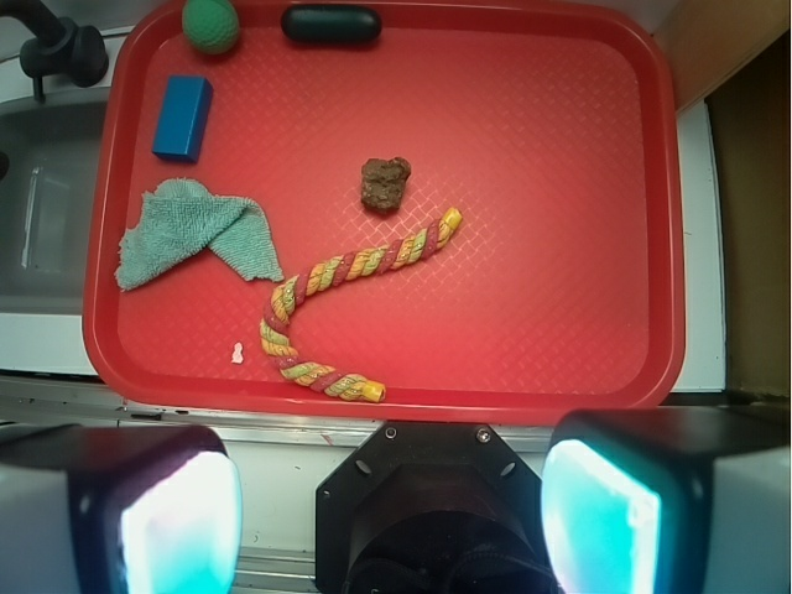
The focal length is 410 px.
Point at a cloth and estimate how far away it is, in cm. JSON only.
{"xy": [197, 232], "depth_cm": 27.7}
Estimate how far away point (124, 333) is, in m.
0.290
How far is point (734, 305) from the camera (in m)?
0.279
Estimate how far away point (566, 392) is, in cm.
27.8
